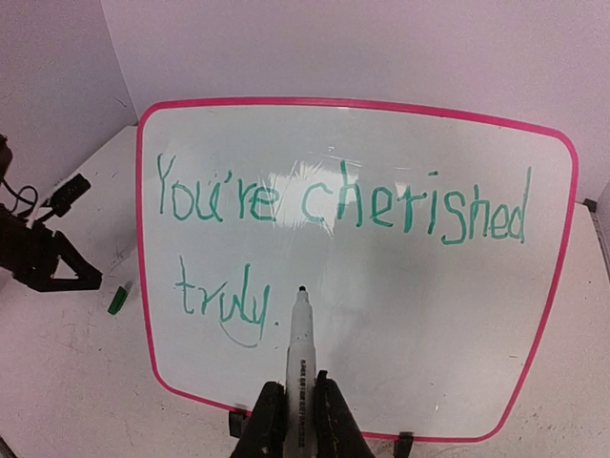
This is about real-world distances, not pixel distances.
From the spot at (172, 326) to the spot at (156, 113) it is 188 mm.
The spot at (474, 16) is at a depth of 378 mm.
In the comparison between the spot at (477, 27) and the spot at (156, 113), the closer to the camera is the spot at (156, 113).
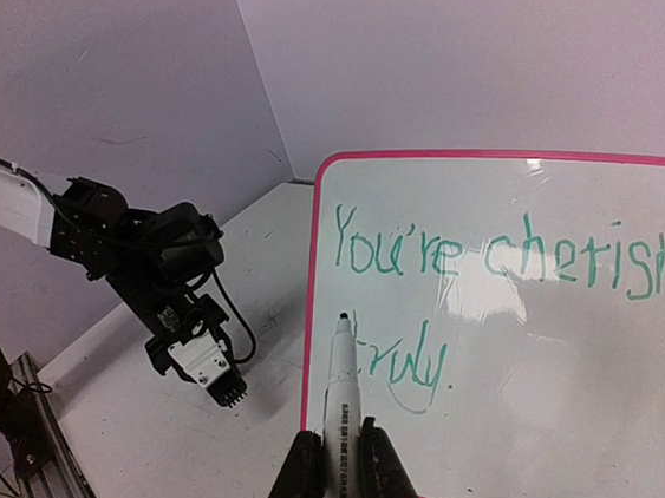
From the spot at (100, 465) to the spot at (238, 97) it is 787 mm.
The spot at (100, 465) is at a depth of 411 mm.
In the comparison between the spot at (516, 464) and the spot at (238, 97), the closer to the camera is the spot at (516, 464).
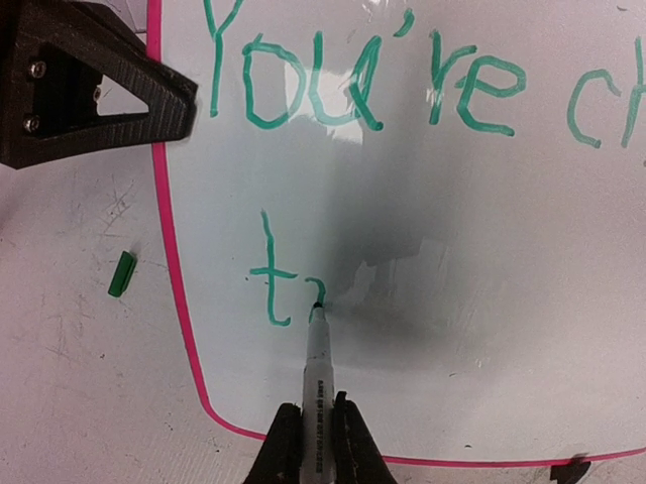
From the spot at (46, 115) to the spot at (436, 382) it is 203 mm.
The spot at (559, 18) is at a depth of 74 mm.
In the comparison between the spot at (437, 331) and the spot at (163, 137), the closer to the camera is the spot at (163, 137).
